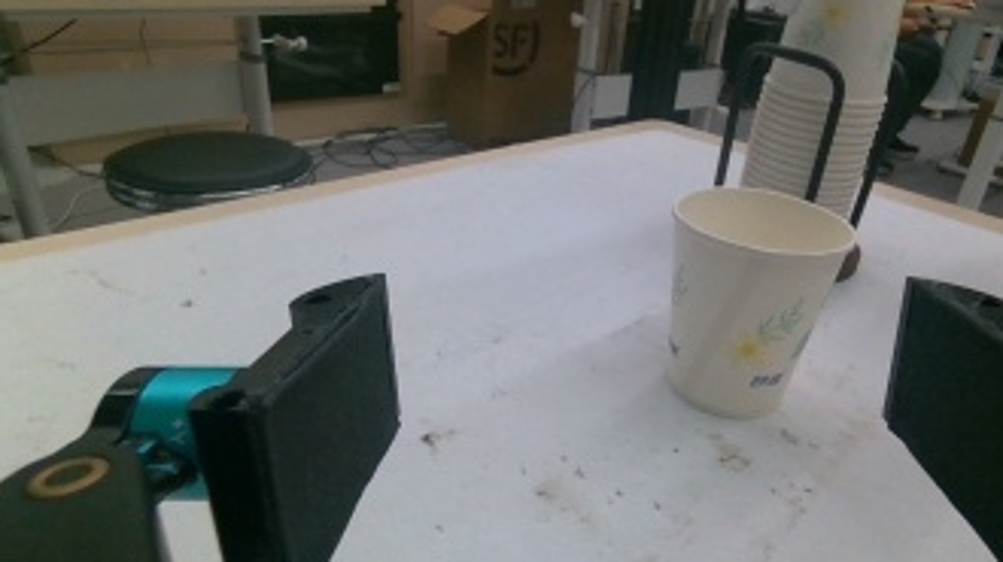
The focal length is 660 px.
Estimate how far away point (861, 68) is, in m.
0.36
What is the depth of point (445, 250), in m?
0.40
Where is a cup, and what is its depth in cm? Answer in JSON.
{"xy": [734, 356], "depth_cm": 26.5}
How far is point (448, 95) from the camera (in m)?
2.83
